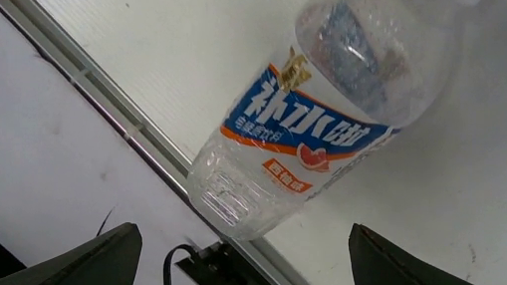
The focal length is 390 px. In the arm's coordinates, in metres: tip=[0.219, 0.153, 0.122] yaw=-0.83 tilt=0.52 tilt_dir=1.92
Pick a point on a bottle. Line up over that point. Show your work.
Bottle: pixel (364, 60)
Spot straight below the gripper: (294, 167)
Error right in the picture ≈ 0.022 m
Error up in the picture ≈ 0.055 m
Picture right, in the arm's axes = (cos(yaw), sin(yaw)) = (cos(-0.83), sin(-0.83)) = (0.675, -0.738)
Picture up, in the arm's axes = (-sin(yaw), cos(yaw)) = (0.738, 0.675)
Move = error right * picture right + error up * picture up = 0.022 * (0.675, -0.738) + 0.055 * (0.738, 0.675) = (0.055, 0.021) m
Target = tip + move = (0.219, 0.153) + (0.055, 0.021) = (0.274, 0.174) m
Distance to move = sqrt(0.055^2 + 0.021^2) = 0.059 m
Lined up before the move (within 0.02 m)? 0.059 >= 0.02, so no
